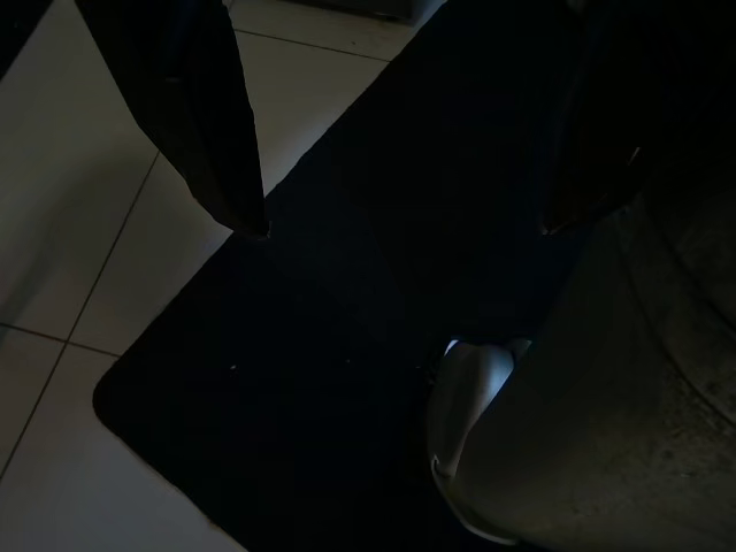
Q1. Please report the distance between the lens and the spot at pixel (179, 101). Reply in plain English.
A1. The spot at pixel (179, 101) lies at roughly 0.071 metres from the camera.

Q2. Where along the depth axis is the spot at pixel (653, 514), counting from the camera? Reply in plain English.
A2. From where the picture was taken, the spot at pixel (653, 514) is about 0.111 metres away.

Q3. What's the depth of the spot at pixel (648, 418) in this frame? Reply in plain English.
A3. Relative to the camera, the spot at pixel (648, 418) sits at a depth of 0.101 metres.

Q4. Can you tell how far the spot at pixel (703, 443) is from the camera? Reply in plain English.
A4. As far as I can tell, the spot at pixel (703, 443) is 0.093 metres from the camera.

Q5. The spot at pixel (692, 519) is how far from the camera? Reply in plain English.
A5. Measured from the camera, the spot at pixel (692, 519) is 0.104 metres away.

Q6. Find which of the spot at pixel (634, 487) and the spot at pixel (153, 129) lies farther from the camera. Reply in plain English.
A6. Seen from the camera, of the spot at pixel (634, 487) and the spot at pixel (153, 129) the further one is the spot at pixel (634, 487).

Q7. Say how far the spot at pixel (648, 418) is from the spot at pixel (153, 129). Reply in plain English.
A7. The actual distance between the spot at pixel (648, 418) and the spot at pixel (153, 129) is close to 0.114 metres.

